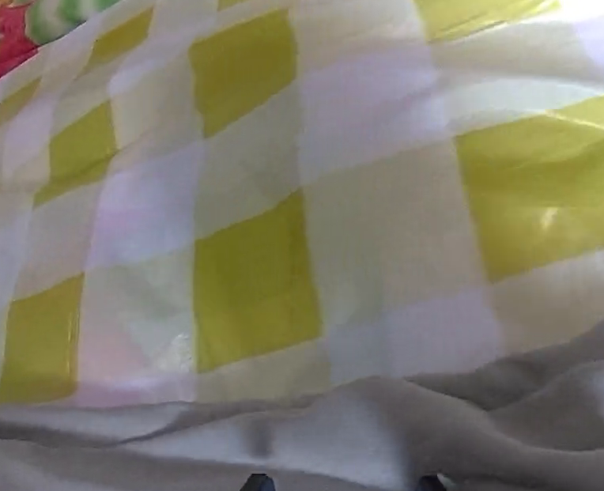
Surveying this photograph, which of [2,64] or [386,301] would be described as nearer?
[386,301]

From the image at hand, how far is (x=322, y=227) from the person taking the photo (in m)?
0.204

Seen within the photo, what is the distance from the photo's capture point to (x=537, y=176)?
0.172 m

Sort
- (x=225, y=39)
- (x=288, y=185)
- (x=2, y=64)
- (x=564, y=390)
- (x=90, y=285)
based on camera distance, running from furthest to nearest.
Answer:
(x=2, y=64) → (x=225, y=39) → (x=90, y=285) → (x=288, y=185) → (x=564, y=390)

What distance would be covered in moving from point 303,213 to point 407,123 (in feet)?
0.162

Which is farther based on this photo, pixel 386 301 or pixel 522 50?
pixel 522 50

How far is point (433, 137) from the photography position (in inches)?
7.81

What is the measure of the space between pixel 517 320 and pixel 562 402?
0.115 feet

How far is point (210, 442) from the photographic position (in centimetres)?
15.7

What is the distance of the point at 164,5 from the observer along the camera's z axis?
375 millimetres

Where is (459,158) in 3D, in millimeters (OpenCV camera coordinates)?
(51, -30, 189)

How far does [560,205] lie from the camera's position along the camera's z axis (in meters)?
0.164

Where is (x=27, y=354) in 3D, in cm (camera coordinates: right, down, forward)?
(-12.8, 4.6, 24.9)

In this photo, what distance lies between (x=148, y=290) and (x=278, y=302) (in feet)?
0.208

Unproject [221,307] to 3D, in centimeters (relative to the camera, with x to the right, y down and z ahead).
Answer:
(-2.9, 2.2, 20.9)

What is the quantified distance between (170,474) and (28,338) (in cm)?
13.4

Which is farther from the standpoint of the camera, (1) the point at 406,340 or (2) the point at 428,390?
(1) the point at 406,340

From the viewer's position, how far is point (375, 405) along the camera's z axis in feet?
0.451

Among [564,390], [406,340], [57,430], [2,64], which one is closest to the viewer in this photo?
[564,390]

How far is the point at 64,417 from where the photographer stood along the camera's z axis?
0.191 metres

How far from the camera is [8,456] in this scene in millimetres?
180

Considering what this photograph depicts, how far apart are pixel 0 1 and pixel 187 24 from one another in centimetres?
39.0

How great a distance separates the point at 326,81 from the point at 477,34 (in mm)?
65
